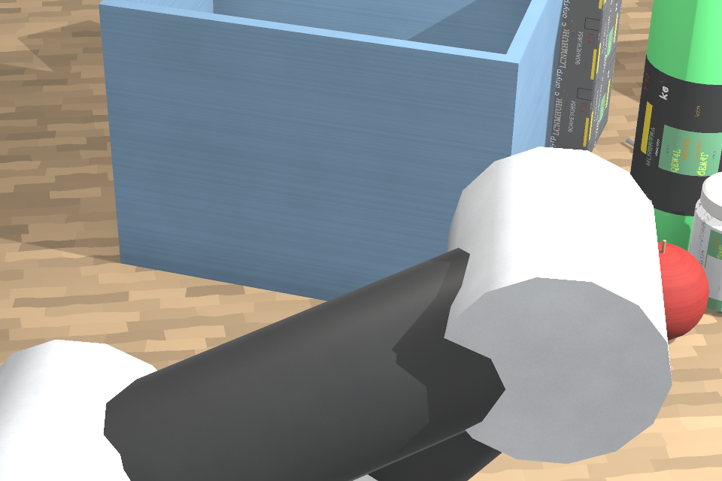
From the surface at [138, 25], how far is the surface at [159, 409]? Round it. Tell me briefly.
Around 0.45 m, point to point.
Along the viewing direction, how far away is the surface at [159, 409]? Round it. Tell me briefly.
Looks like 0.67 m.
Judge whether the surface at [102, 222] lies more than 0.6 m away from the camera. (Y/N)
Y.
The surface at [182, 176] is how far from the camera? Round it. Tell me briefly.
Depth: 1.12 m.
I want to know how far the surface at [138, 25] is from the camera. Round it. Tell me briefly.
It's roughly 1.06 m from the lens.
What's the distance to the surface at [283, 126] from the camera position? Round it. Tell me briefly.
Around 1.07 m.
